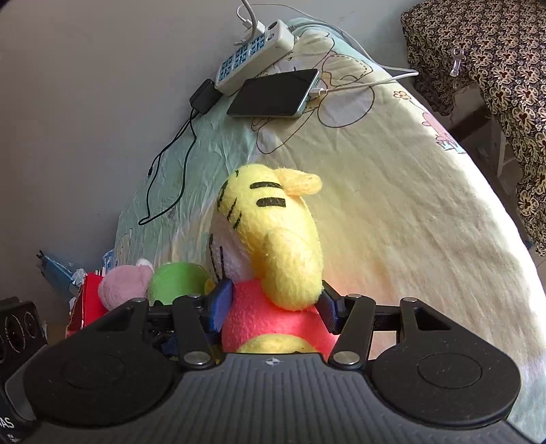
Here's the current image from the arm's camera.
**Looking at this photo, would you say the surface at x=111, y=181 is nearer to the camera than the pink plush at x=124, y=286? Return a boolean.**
false

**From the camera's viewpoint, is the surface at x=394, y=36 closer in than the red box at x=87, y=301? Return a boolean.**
false

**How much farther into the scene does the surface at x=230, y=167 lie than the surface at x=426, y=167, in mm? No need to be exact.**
173

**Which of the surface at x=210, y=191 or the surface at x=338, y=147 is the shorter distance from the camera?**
surface at x=338, y=147

